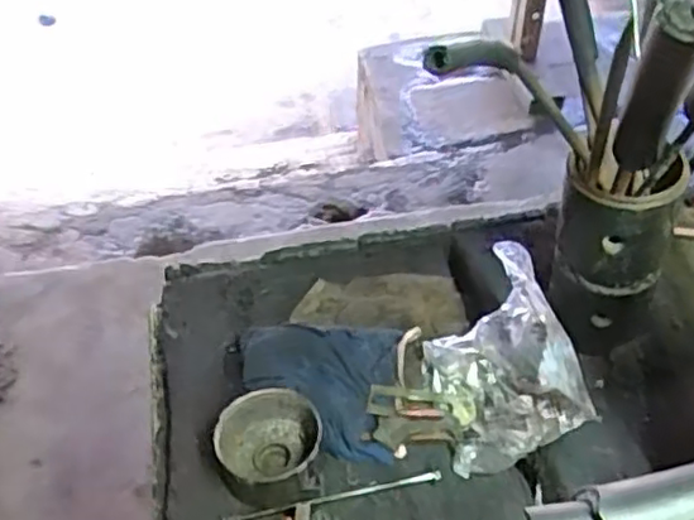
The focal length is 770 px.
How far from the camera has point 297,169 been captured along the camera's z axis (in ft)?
9.092

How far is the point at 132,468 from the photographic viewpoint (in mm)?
1520

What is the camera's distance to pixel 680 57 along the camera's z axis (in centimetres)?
38.2

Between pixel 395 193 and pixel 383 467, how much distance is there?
1.970m

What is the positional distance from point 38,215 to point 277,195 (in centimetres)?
78.6

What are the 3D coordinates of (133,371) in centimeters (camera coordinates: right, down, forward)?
(-47.9, 25.1, 170.1)

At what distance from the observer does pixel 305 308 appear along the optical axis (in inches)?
27.61

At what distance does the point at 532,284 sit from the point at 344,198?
1971 millimetres

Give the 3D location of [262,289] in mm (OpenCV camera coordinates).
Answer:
(-80, 28, 725)

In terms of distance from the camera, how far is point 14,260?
240.1 centimetres

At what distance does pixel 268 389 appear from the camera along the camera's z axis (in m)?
0.602

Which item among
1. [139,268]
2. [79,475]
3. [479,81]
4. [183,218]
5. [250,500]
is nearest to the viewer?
[250,500]

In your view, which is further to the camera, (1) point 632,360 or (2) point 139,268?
(2) point 139,268

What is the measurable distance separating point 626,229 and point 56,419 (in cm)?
140.7

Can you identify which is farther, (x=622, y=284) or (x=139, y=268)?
(x=139, y=268)

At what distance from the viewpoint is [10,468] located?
60.29 inches

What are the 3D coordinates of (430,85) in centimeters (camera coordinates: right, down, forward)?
(31.2, -65.6, 290.2)

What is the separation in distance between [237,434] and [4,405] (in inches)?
49.45

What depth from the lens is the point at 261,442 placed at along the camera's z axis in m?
0.610

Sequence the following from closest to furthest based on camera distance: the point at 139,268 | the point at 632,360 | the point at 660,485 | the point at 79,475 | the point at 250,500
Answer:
the point at 660,485 < the point at 250,500 < the point at 632,360 < the point at 79,475 < the point at 139,268

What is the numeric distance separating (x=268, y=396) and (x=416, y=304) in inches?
6.63

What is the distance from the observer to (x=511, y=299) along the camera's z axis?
0.650 meters

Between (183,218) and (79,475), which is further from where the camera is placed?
(183,218)
